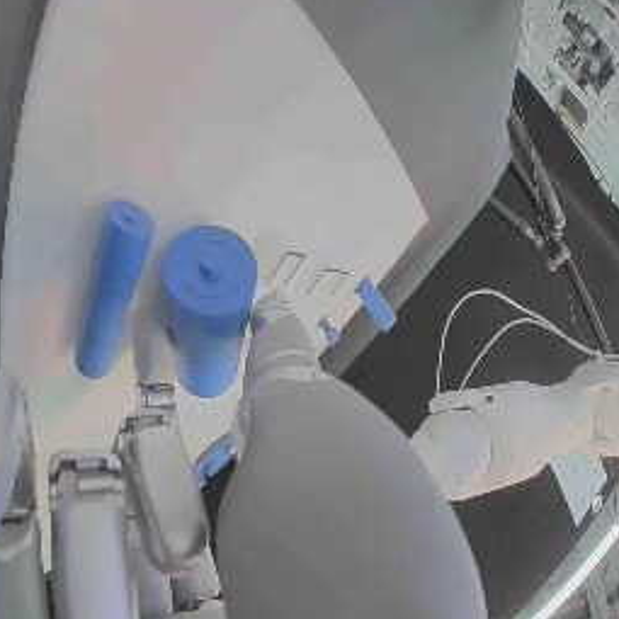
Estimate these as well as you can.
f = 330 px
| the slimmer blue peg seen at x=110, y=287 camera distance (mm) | 79 |
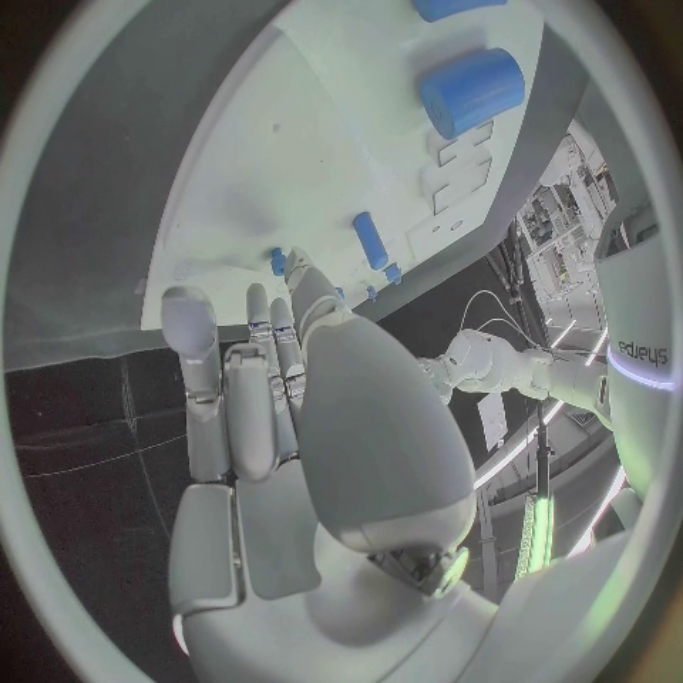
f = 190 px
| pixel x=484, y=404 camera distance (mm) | 969 |
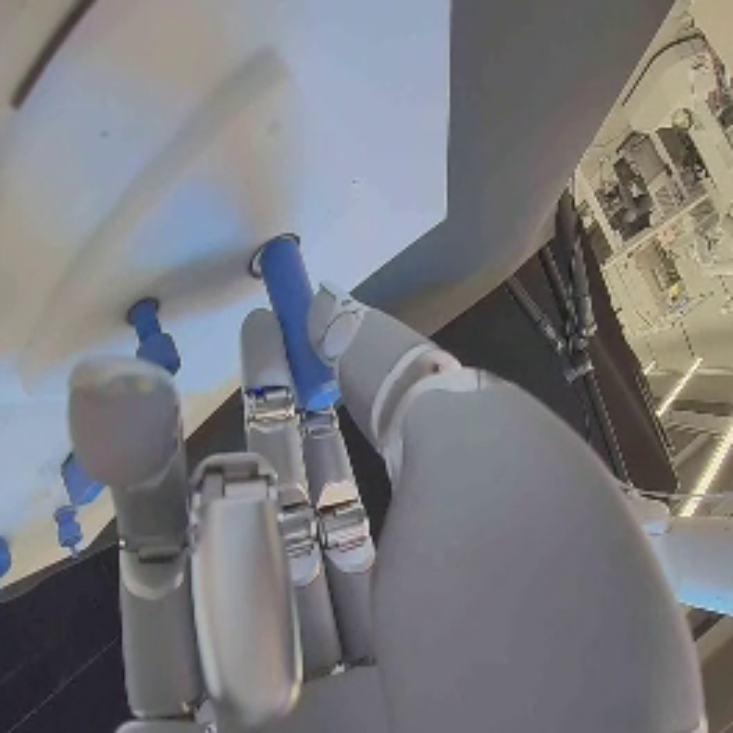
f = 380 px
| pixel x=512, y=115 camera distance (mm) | 162 |
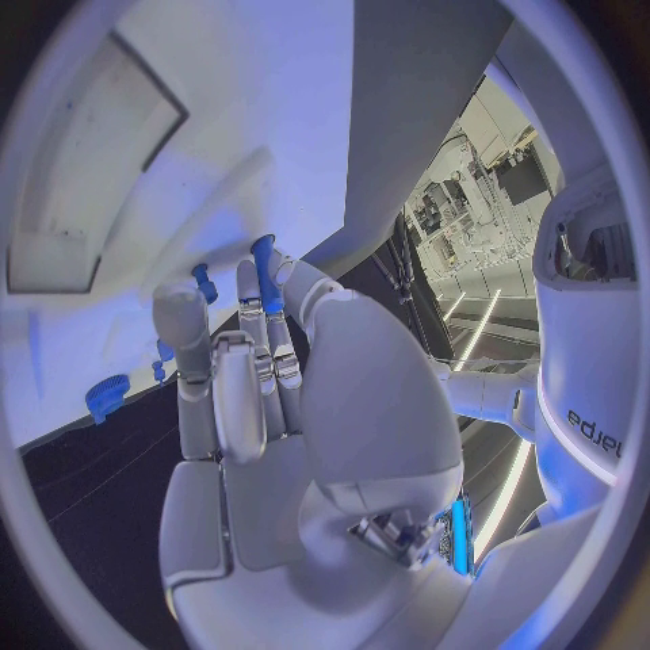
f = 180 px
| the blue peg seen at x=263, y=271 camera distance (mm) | 120 |
